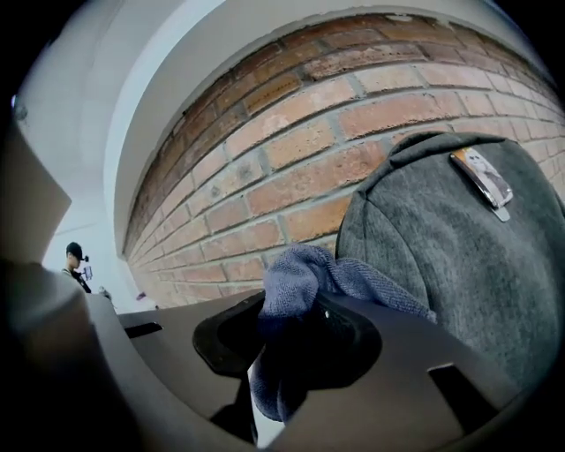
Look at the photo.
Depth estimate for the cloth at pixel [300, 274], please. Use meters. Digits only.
0.082
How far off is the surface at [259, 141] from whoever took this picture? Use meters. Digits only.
0.198
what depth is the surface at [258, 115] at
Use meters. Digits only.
0.188
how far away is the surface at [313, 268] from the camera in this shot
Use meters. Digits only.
0.090
